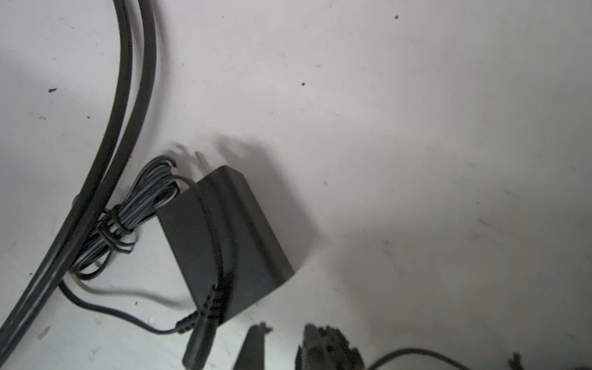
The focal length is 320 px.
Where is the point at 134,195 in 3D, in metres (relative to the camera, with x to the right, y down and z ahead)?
(-0.077, 0.004, 0.150)

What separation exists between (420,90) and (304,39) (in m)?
0.060

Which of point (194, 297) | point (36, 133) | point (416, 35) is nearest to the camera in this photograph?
point (194, 297)

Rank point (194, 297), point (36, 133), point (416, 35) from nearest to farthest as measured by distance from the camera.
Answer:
point (194, 297)
point (416, 35)
point (36, 133)

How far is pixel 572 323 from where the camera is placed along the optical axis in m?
0.126

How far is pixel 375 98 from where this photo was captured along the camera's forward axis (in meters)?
0.147

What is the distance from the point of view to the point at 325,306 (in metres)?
0.138

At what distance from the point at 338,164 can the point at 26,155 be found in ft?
0.558

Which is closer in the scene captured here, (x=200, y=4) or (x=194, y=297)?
(x=194, y=297)

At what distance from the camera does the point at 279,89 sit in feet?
0.505

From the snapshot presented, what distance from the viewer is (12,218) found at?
0.167 metres

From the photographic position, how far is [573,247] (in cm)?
12.9

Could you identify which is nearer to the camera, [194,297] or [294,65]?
[194,297]

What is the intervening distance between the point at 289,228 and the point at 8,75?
0.623ft

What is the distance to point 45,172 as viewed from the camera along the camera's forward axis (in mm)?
168

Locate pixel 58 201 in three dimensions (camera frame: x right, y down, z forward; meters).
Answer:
(-0.124, 0.008, 0.164)

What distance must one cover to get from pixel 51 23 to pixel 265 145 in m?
0.155

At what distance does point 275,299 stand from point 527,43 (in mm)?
150

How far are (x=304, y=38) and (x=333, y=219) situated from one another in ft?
0.274

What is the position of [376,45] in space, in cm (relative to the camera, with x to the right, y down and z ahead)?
(3.8, -6.2, 15.0)

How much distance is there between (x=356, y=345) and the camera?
0.135m

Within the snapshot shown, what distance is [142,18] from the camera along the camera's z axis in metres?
0.164
